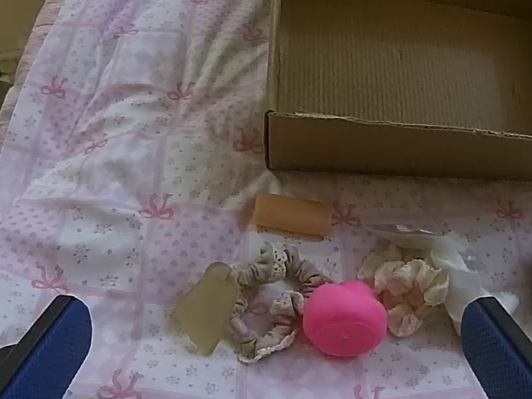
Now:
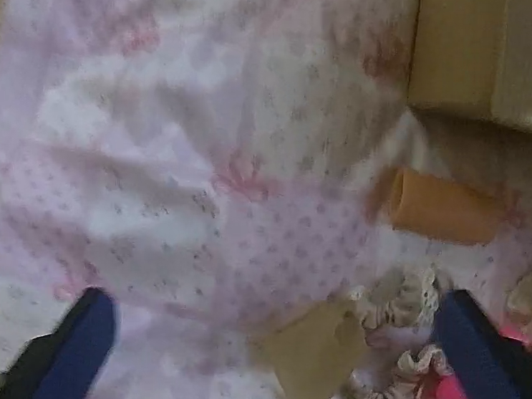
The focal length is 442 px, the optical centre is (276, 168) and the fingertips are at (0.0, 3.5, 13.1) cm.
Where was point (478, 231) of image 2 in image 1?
[319, 226]
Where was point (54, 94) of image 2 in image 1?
[37, 182]
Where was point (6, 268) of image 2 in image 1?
[1, 265]
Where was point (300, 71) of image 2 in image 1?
[190, 146]
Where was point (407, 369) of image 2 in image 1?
[276, 311]
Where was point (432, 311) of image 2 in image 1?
[284, 265]
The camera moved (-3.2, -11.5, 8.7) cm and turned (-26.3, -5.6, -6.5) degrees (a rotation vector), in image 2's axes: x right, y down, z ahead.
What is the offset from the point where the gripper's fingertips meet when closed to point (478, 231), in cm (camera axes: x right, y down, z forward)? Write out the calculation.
Match in image 1: (319, 226)
Lens distortion: large, but it mostly cancels out here
Corrected for the turn = (319, 226) rotated by (26.3, 5.6, 6.5) degrees = (372, 25)
Disparity in y = 25 - 231 = -206 px
Pixels from centre = 25 - 168 = -143 px
Depth = (focal length × move down - pixels from centre × move ahead) / disparity = (442 × (-11.5) - (-143) × 8.7) / (-206) = (-5083 - (-1244.1)) / (-206) = -3838.9 / (-206) = 18.6 cm
Right of the camera ≈ 9.3 cm
Down from the camera ≈ 2.9 cm
From the fingertips = (right, down, depth) - fingertips = (9.3, 2.9, 18.6) - (0.0, 3.5, 13.1) = (9.3, -0.6, 5.5) cm
Between the fingers? no
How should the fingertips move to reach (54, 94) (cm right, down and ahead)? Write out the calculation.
Match in image 1: (37, 182)
Lens distortion: large, but it mostly cancels out here
Corrected for the turn = (37, 182) rotated by (26.3, 5.6, 6.5) degrees = (80, -56)
Disparity in y = -56 - 94 = -150 px
Pixels from centre = -56 - 168 = -224 px
Depth = (focal length × move down - pixels from centre × move ahead) / disparity = (442 × (-11.5) - (-224) × 8.7) / (-150) = (-5083 - (-1948.8)) / (-150) = -3134.2 / (-150) = 20.9 cm
Right of the camera ≈ -11.6 cm
Down from the camera ≈ -3.8 cm
From the fingertips = (right, down, depth) - fingertips = (-11.6, -3.8, 20.9) - (0.0, 3.5, 13.1) = (-11.6, -7.3, 7.8) cm
Between the fingers? no
